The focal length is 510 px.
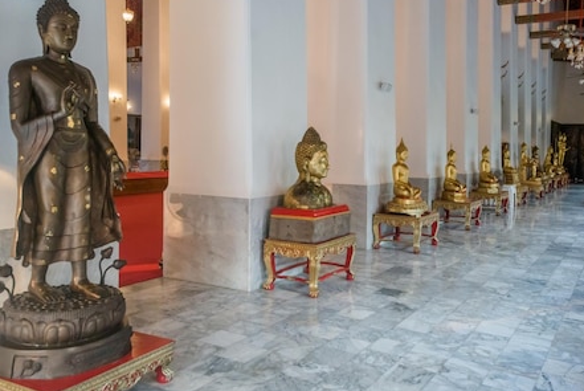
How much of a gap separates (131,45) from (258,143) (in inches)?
580

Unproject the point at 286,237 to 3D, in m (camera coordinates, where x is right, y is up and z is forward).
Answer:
(-0.05, -0.40, 4.89)

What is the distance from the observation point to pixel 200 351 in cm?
340

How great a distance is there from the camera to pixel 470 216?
380 inches

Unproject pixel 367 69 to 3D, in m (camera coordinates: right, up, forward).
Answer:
(1.02, 1.70, 6.80)

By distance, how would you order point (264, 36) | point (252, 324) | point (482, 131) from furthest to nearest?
point (482, 131)
point (264, 36)
point (252, 324)

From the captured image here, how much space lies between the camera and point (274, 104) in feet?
17.1

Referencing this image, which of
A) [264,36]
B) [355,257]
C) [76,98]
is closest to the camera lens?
[76,98]

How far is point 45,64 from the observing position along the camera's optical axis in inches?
107

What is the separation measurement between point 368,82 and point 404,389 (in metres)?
4.77

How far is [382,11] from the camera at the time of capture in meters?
7.15

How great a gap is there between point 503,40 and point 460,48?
18.7ft

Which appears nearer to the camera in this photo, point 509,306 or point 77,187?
point 77,187

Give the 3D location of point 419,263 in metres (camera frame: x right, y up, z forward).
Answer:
(1.54, -0.81, 6.17)

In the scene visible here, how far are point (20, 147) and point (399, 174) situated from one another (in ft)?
17.5

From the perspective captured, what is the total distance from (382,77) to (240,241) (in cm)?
359

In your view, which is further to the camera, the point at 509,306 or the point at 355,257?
the point at 355,257

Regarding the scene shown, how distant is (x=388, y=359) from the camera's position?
3.28m

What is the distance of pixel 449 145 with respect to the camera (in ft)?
36.4

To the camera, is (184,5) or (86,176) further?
(184,5)

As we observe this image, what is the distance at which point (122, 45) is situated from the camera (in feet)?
38.2

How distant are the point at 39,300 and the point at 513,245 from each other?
21.3 ft

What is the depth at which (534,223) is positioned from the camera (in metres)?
9.77
